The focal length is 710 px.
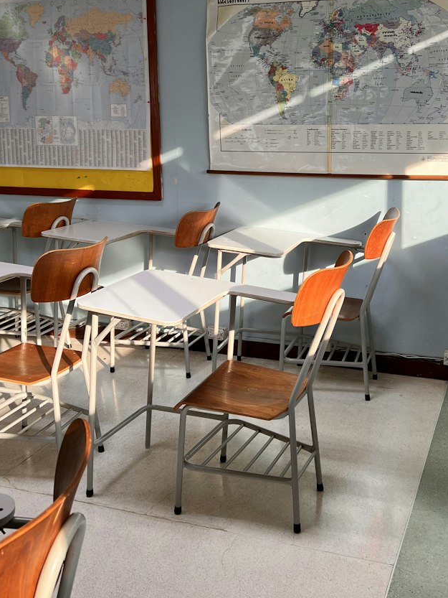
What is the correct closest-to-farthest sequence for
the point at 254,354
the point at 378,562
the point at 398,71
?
the point at 378,562 → the point at 398,71 → the point at 254,354

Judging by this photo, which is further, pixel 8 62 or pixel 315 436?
pixel 8 62

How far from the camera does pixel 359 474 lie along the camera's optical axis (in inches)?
114

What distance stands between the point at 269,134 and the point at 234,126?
0.22m

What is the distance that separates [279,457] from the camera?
2949 mm

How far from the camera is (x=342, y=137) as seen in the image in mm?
3860

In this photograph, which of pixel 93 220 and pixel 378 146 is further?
pixel 93 220

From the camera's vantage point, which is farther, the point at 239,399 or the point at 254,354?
the point at 254,354

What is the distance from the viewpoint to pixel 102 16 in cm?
426

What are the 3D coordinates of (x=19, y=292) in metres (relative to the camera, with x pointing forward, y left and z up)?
(4.59, 1.28, 0.05)

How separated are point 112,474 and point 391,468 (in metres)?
1.13

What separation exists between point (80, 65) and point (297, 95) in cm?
143

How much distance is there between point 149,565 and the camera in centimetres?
240

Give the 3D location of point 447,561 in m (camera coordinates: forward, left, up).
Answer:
(2.34, -0.73, -0.84)

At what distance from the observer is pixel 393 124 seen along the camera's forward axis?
373 centimetres

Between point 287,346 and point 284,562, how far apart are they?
72.7 inches

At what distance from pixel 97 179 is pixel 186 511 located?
2.49 meters

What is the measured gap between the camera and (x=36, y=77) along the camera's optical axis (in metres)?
4.53

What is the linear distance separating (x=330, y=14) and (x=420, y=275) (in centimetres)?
151

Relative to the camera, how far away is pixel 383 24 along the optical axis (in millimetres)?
3622

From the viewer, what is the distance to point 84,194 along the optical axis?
4609 millimetres

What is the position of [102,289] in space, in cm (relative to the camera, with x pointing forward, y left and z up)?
(283, 47, 4)

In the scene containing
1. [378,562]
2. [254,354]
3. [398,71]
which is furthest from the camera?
[254,354]
